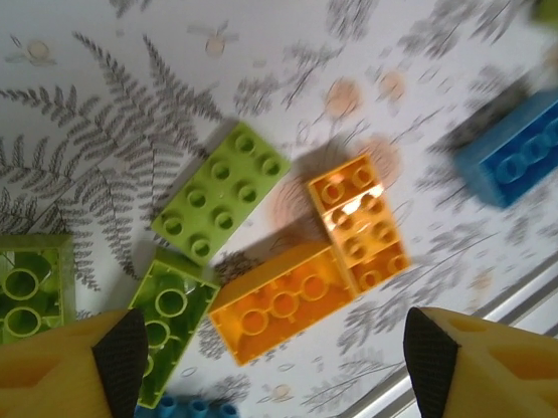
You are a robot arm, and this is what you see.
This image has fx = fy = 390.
Distance of the green brick at (24,273) from the gripper fingertips?
Options: 0.060 m | 0.119 m | 0.030 m
0.119 m

gap between jaw tips and the blue brick at (542,133)?
Options: 0.105 m | 0.061 m | 0.181 m | 0.312 m
0.181 m

